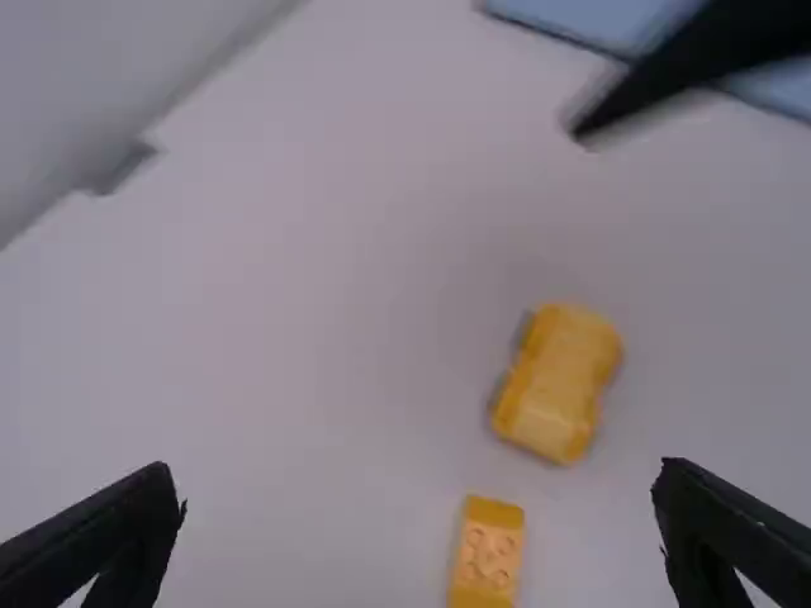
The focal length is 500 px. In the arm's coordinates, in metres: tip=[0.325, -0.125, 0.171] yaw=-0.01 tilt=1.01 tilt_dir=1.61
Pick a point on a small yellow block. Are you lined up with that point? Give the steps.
Small yellow block: pixel (491, 537)
Going straight down, the gripper lands at: (445, 566)
Error right in the image ≈ 0.025 m
Error up in the image ≈ 0.012 m
Image right, in the arm's axes = (cos(yaw), sin(yaw)) = (cos(-0.01), sin(-0.01)) = (1.000, -0.010)
Image up, in the arm's axes = (-sin(yaw), cos(yaw)) = (0.010, 1.000)
Move = error right × image right + error up × image up = 0.025 × (1.000, -0.010) + 0.012 × (0.010, 1.000) = (0.025, 0.012) m
Target = tip + move = (0.325, -0.125) + (0.025, 0.012) = (0.350, -0.113) m
Distance to move = √(0.025² + 0.012²) = 0.028 m
Lined up (within 0.02 m)? 0.028 ≥ 0.02, so no
